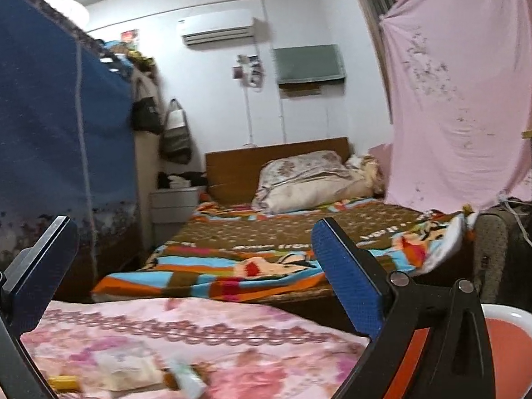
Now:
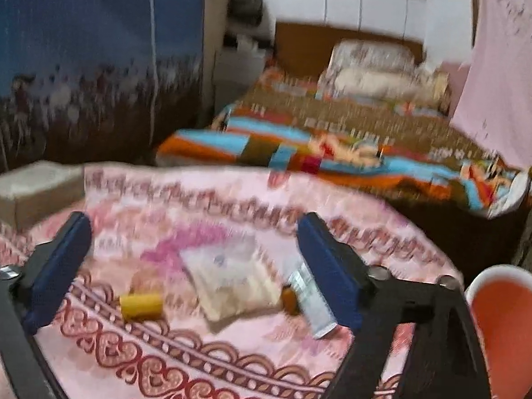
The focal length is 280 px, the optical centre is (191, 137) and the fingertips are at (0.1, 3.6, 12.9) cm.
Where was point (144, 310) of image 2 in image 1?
[68, 386]
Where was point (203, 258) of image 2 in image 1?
[108, 355]
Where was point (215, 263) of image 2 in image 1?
[117, 359]
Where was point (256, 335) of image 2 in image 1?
out of view
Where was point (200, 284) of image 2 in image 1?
[105, 371]
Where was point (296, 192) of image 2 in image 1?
[187, 310]
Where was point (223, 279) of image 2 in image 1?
[121, 367]
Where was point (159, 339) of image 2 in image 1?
out of view
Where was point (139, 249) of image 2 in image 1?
[68, 354]
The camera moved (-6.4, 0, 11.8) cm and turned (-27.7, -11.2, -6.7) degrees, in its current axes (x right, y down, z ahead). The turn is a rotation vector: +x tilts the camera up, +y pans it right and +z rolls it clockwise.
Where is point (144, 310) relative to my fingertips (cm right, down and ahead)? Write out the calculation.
In image 1: (68, 386)
Lens distortion: too large to triangulate
Estimated depth: about 15.8 cm
Right of the camera: about -3.1 cm
Down from the camera: about 11.5 cm
Offset = (right, down, depth) - fingertips = (-3.1, 11.5, 15.8) - (0.1, 3.6, 12.9) = (-3.2, 7.9, 2.9) cm
If I closed now, would that point be between the fingertips? no
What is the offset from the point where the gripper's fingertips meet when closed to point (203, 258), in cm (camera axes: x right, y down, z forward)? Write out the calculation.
In image 1: (108, 355)
Lens distortion: too large to triangulate
Estimated depth: about 20.1 cm
Right of the camera: about 1.0 cm
Down from the camera: about 9.3 cm
Offset = (right, down, depth) - fingertips = (1.0, 9.3, 20.1) - (0.1, 3.6, 12.9) = (0.9, 5.7, 7.2) cm
If I closed now, would that point be between the fingertips? no
